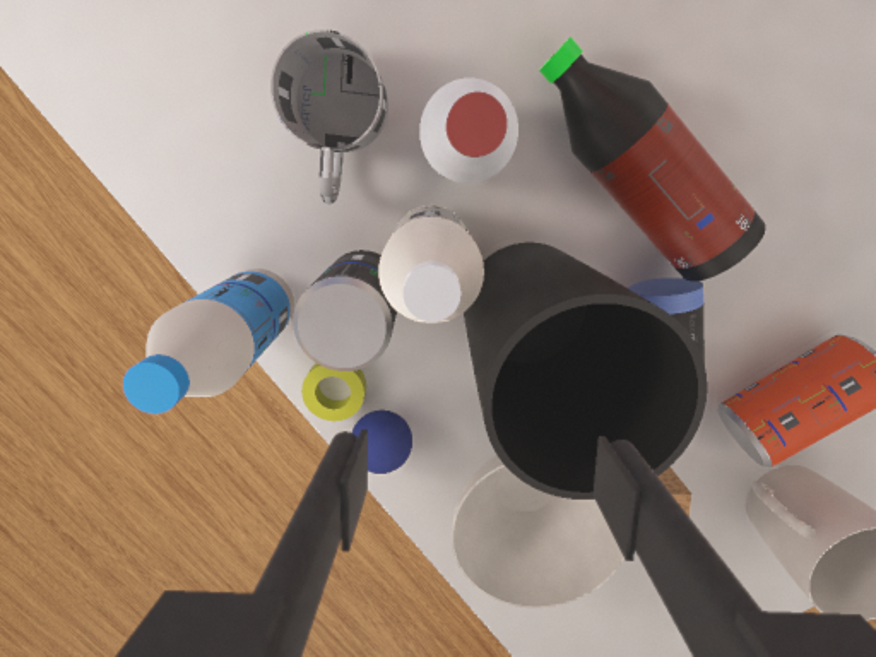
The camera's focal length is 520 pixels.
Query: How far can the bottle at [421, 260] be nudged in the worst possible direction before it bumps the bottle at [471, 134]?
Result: roughly 24mm
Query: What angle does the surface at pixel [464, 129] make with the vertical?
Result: roughly 90 degrees
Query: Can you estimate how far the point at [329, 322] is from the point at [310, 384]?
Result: roughly 141mm
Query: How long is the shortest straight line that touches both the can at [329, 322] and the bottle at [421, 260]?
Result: roughly 4mm
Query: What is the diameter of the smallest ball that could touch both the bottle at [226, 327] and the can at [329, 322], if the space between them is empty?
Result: roughly 30mm
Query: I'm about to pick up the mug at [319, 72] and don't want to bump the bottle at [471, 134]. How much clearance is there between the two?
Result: roughly 30mm
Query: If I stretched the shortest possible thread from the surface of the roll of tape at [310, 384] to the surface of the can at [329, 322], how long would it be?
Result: roughly 37mm
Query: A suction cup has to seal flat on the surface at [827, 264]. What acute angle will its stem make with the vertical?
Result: roughly 0 degrees
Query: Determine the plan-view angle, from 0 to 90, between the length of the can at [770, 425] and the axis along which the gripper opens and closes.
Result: roughly 36 degrees
